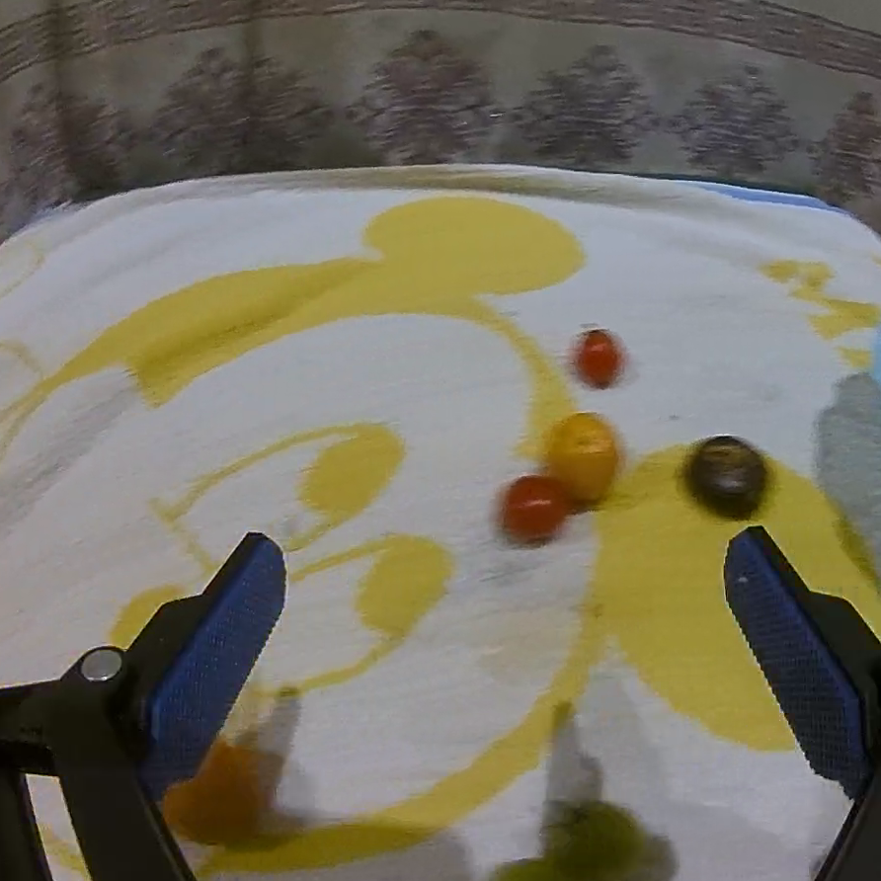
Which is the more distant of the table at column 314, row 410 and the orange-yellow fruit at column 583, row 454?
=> The table.
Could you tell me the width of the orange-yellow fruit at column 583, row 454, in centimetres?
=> Roughly 3.2cm.
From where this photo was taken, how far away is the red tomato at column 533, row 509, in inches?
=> Roughly 9.3in.
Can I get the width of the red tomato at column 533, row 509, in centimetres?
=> Roughly 3.1cm.
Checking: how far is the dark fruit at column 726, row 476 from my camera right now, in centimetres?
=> Roughly 25.6cm.
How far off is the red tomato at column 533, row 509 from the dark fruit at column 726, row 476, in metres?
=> Roughly 0.090m.
